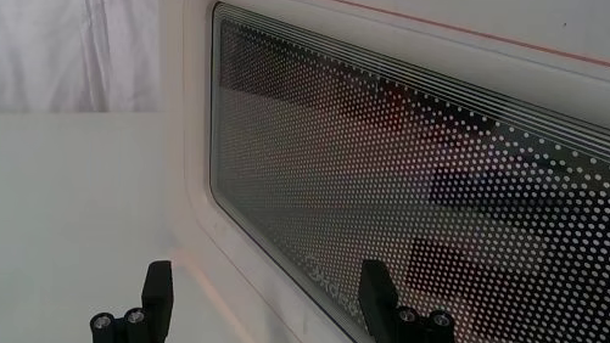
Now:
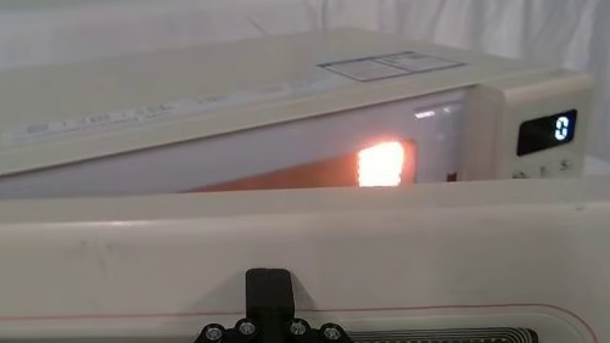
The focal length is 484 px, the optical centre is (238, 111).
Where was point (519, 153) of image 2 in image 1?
out of view
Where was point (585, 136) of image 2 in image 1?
out of view
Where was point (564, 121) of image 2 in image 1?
out of view
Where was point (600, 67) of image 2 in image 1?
out of view
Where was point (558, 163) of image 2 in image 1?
out of view
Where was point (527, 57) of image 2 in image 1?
out of view
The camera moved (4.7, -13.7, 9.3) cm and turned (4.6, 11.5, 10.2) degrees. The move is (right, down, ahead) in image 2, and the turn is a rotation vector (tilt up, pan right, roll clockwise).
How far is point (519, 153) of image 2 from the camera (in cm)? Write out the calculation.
In image 1: out of view, so can't triangulate
Depth ≈ 30.3 cm
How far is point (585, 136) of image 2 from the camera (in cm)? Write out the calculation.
In image 1: out of view, so can't triangulate
Depth ≈ 32.3 cm
